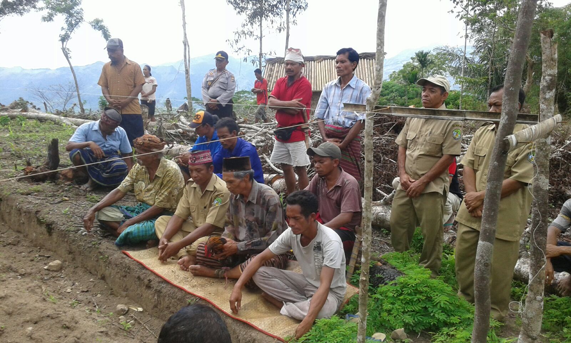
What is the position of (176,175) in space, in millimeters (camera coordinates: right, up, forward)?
(-1291, -49, 4820)

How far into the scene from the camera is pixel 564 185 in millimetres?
5957

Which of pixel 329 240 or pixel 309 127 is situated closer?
pixel 329 240

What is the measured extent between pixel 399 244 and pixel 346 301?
3.46 feet

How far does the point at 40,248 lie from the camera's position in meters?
5.16

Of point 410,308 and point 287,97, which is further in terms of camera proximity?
point 287,97

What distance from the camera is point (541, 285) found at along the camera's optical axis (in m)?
2.23

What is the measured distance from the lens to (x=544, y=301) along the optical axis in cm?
372

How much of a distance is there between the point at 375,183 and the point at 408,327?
11.3ft

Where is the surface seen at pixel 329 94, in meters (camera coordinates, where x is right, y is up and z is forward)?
(0.54, 0.95, 4.98)

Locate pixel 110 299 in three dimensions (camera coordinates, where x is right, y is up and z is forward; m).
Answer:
(-1.85, -1.35, 4.29)

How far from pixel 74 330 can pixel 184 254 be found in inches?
51.0

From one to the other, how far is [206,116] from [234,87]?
65.6 inches

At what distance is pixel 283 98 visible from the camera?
5.27 meters

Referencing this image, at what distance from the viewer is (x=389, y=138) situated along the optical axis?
7016 millimetres

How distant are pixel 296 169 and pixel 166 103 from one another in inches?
309

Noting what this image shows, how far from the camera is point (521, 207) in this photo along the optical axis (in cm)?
326

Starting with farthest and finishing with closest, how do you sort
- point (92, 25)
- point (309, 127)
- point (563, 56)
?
1. point (92, 25)
2. point (563, 56)
3. point (309, 127)

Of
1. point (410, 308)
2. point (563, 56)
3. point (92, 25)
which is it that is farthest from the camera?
point (92, 25)

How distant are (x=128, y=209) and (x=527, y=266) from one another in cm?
462

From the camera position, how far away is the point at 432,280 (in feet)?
11.4

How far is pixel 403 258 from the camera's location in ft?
13.4

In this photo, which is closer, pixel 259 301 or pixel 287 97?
pixel 259 301
